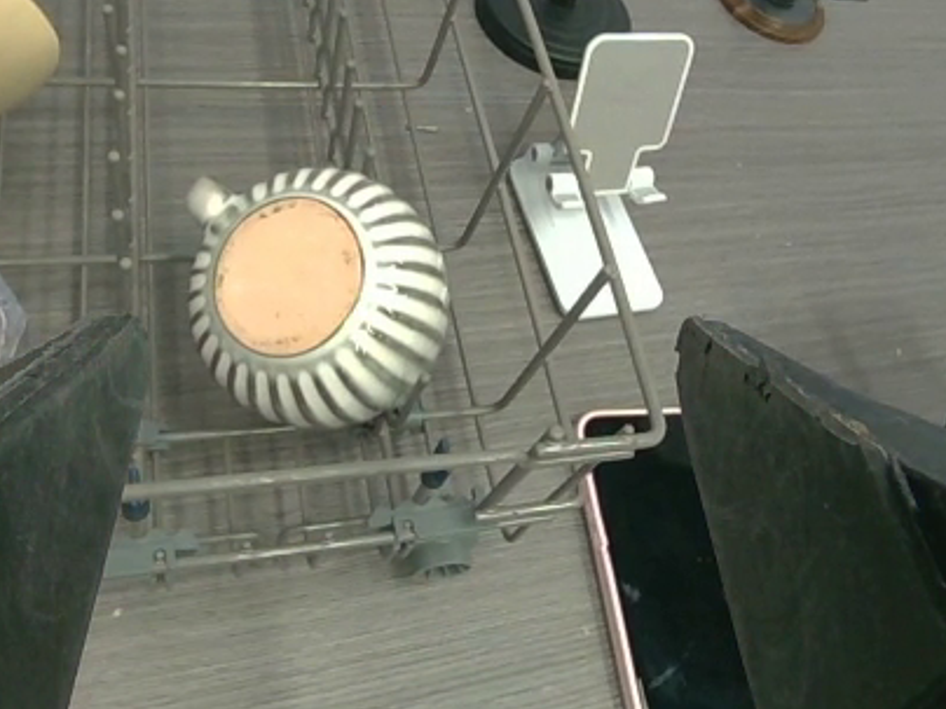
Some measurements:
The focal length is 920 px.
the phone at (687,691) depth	397 millimetres
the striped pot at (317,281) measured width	96 millimetres
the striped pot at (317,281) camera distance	326 millimetres
